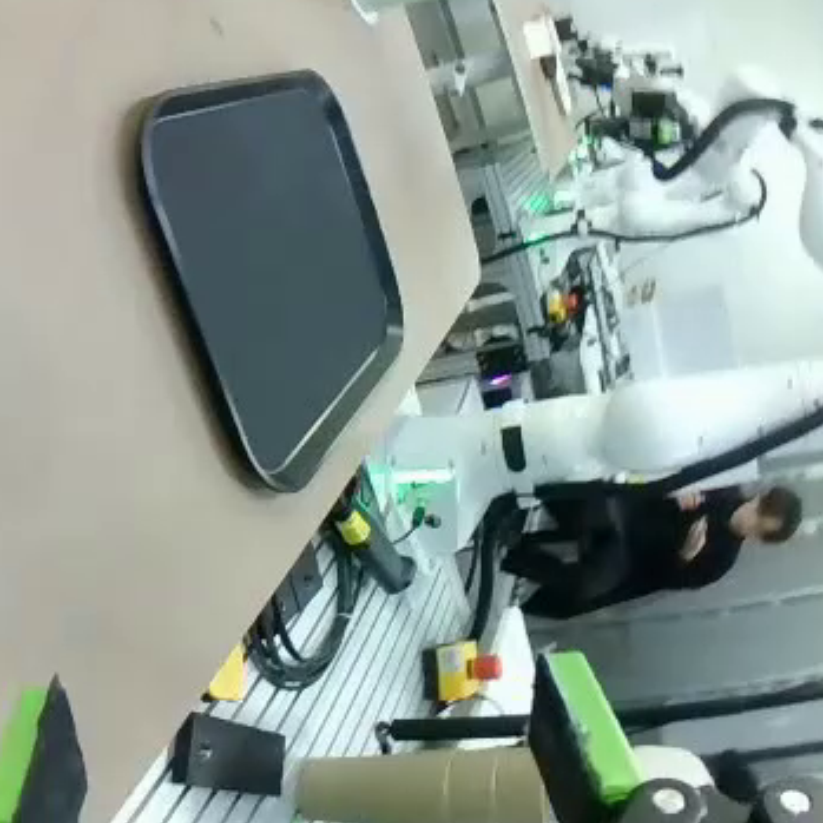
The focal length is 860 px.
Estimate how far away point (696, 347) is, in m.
2.476
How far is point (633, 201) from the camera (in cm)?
234.9
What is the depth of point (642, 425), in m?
0.930
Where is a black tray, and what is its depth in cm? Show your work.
Pixel: (258, 196)
Edges: (219, 86), (339, 432)
Apparent size = sqrt((339 - 219)**2 + (432 - 86)**2) = 366 px
Actual size ~ 26.1 cm
Distance from the camera = focal length * actual size / apparent size = 860 * 26.1 / 366 = 61.3 cm
